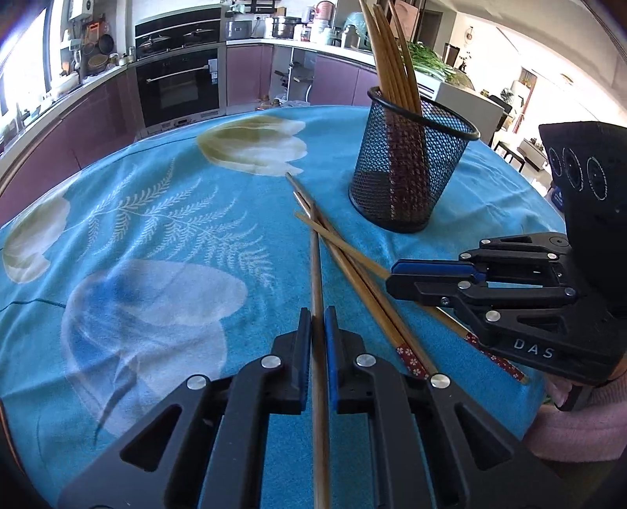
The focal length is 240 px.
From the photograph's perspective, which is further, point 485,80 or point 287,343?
point 485,80

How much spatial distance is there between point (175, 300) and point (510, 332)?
17.6 cm

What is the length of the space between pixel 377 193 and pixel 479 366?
0.490ft

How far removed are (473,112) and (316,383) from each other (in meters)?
1.056

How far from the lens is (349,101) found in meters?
0.969

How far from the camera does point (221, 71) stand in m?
1.606

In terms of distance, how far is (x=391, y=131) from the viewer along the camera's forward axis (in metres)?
0.140

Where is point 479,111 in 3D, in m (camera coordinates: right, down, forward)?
(0.672, -0.583, 0.691)

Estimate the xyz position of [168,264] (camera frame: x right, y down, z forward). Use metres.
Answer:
(-0.100, 0.008, 0.142)

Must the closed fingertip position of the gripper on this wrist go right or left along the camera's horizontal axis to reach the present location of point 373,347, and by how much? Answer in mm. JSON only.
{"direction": "right", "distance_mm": 33}

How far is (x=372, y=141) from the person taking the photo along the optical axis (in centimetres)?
16.2

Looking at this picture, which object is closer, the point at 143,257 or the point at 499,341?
the point at 499,341

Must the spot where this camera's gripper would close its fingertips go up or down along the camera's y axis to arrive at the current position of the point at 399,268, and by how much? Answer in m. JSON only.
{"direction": "up", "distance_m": 0.025}

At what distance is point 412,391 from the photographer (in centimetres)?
6.8

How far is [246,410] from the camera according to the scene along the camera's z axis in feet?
0.182

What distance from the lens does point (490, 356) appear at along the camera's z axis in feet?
0.406

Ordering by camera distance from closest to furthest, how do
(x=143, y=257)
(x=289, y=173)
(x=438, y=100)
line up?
1. (x=143, y=257)
2. (x=289, y=173)
3. (x=438, y=100)

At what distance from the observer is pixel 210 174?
20.5 centimetres

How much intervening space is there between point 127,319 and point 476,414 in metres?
0.178

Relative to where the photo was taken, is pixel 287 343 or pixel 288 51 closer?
pixel 287 343

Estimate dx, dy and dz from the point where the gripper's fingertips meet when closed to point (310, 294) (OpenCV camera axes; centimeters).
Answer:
(-0.3, -0.9, 1.5)

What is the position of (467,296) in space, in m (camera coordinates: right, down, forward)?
(0.073, 0.021, 0.098)

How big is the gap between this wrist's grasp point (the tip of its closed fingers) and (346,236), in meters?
0.072

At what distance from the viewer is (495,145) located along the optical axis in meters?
1.865

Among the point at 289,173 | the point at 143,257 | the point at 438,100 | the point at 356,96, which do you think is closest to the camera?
the point at 143,257

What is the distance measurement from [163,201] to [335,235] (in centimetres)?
15.1

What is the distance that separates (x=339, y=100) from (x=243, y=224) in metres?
1.148
